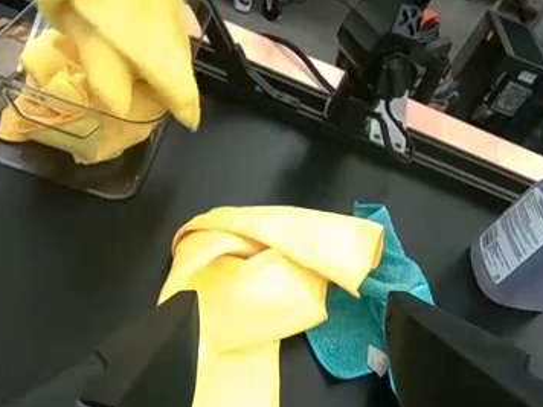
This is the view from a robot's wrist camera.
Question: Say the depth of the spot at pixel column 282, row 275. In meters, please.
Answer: 0.408 metres.

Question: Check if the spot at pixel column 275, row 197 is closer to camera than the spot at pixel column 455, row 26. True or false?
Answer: True.

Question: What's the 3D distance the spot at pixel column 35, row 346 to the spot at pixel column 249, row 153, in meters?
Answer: 0.314 metres.

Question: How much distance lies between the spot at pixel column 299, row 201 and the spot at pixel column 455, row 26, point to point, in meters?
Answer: 2.935 metres.

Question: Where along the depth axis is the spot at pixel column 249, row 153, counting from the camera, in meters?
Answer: 0.572 metres.

